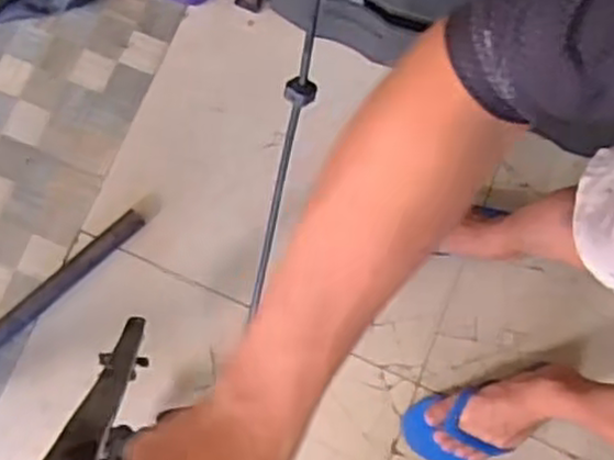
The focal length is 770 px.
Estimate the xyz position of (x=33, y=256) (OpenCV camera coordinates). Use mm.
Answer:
(-459, 44, 1259)

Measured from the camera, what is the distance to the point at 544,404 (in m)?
1.210

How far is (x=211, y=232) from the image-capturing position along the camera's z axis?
1.298 m

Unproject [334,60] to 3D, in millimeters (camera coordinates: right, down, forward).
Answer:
(46, -308, 1386)

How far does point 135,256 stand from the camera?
1.273 metres

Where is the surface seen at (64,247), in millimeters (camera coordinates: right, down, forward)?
(-409, 29, 1267)

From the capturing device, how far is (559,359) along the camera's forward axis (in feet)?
4.374

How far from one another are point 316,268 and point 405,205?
0.059 m

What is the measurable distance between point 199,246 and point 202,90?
0.902 feet

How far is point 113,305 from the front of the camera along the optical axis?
1.254 m

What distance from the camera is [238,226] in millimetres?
1296

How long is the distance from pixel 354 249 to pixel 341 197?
0.029 meters

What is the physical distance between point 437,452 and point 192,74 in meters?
0.728

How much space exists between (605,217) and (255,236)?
617mm

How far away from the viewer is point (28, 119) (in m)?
1.289

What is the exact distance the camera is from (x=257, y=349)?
44.5cm

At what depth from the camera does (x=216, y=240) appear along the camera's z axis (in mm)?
1298
